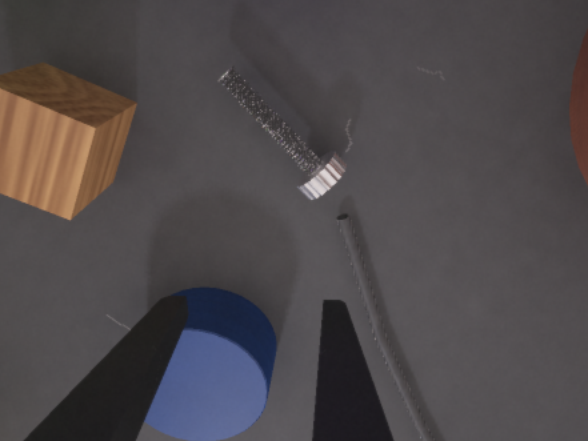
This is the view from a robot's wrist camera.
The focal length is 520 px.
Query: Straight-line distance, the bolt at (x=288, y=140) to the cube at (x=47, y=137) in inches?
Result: 2.2 inches.
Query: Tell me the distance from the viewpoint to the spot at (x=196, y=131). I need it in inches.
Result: 5.9 inches.
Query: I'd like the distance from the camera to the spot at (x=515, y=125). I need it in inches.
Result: 5.5 inches.
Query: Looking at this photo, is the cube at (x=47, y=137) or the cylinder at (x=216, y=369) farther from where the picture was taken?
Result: The cylinder.
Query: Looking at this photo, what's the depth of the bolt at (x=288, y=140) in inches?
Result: 5.4 inches.
